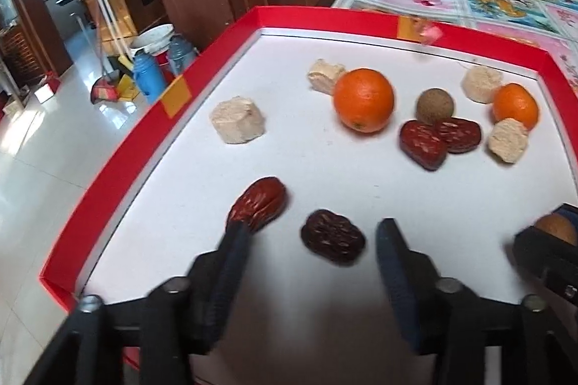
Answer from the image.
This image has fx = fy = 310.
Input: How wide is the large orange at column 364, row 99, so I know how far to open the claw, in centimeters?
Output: 3.2 centimeters
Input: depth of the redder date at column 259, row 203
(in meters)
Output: 0.128 meters
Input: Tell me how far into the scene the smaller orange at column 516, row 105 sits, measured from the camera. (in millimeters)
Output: 147 millimeters
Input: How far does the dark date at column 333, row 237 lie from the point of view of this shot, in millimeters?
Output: 115 millimeters
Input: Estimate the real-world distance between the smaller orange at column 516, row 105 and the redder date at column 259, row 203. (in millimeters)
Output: 150 millimeters
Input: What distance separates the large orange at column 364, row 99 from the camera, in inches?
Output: 5.8 inches
